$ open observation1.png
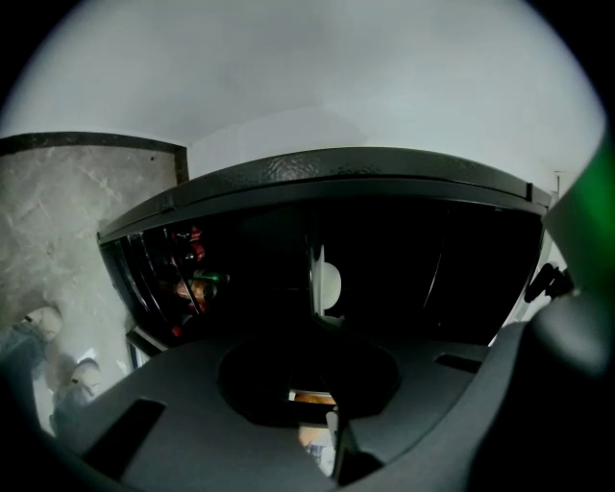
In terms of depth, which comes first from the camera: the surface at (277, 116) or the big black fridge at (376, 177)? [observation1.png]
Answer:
It looks like the big black fridge at (376, 177) is nearer.
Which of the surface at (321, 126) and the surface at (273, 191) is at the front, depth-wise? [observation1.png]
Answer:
Pretty sure it's the surface at (273, 191).
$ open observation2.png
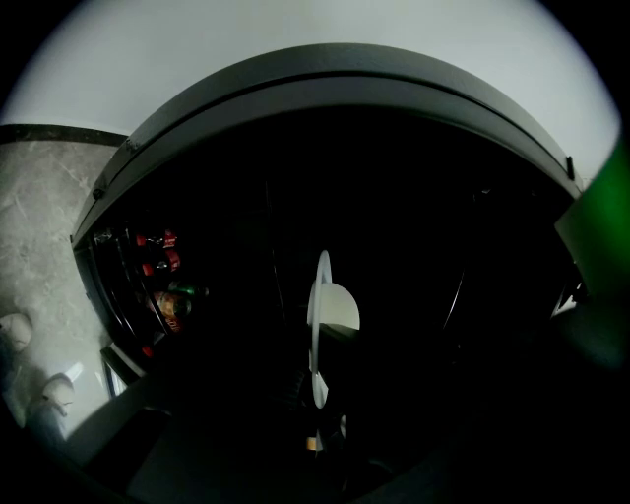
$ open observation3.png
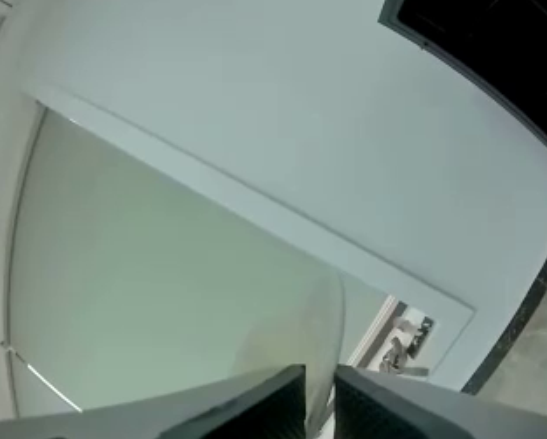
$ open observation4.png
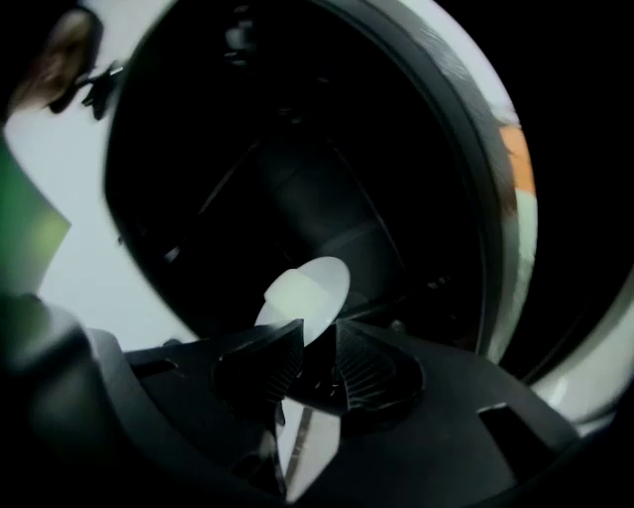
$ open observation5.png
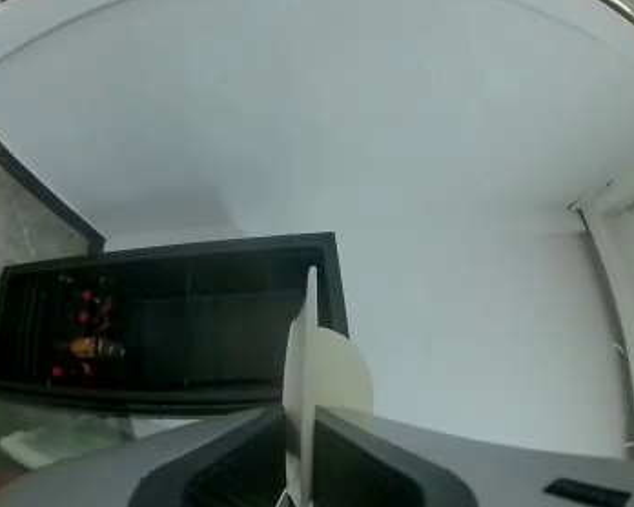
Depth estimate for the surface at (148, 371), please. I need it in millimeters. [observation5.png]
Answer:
Close to 735 mm.
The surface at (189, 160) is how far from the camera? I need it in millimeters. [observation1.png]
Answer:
Somewhere near 459 mm.
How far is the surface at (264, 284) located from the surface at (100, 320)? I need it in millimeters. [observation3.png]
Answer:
Looks like 752 mm.
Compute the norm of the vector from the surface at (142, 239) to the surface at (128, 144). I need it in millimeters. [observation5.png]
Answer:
Looks like 489 mm.
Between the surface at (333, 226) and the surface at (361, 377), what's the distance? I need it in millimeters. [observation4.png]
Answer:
That's roughly 337 mm.
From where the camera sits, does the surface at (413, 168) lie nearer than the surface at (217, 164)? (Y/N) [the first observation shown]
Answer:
Y
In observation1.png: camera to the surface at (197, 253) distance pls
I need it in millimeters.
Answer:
Looks like 350 mm.
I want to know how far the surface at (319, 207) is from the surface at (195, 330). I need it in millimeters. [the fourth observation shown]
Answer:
The distance is about 342 mm.
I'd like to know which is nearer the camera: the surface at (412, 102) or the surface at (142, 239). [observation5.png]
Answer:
the surface at (412, 102)
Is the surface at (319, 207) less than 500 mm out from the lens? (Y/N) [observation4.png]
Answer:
Y
